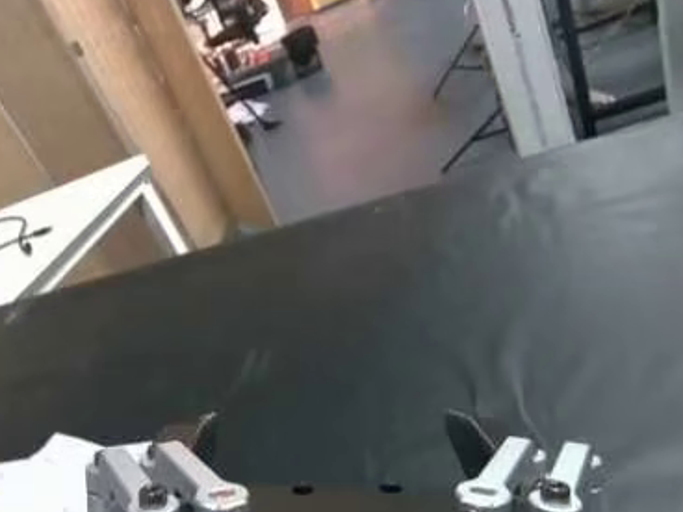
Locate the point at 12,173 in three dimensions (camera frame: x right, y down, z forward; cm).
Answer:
(-133.1, -33.4, 239.4)

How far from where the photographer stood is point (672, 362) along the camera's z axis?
34.7cm

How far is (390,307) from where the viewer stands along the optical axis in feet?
1.623

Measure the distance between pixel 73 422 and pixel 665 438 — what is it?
0.472m

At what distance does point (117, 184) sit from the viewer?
4.292 feet

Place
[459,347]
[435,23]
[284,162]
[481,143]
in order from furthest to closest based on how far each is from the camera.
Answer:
[435,23]
[284,162]
[481,143]
[459,347]

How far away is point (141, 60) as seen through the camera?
2372 mm

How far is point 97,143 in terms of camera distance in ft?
7.218

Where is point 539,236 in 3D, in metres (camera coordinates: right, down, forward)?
(0.157, -0.015, 0.497)

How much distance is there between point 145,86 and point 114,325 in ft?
6.247

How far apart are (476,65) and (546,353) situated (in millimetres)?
3607

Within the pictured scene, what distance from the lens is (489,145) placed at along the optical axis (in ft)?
8.773

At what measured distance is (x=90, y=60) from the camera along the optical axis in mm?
2046

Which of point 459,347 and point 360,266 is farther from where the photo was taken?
point 360,266

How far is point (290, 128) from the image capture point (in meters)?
4.237

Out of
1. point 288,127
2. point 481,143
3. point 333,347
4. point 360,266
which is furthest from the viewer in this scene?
point 288,127

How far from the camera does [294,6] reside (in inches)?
272.86

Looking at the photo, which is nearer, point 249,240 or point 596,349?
point 596,349

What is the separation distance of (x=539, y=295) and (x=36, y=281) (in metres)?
0.874

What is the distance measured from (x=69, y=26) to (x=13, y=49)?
0.875 feet

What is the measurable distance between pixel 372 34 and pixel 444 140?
9.654 feet

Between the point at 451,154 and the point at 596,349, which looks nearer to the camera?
the point at 596,349

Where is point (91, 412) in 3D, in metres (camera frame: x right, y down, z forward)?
(-0.228, 0.143, 0.538)
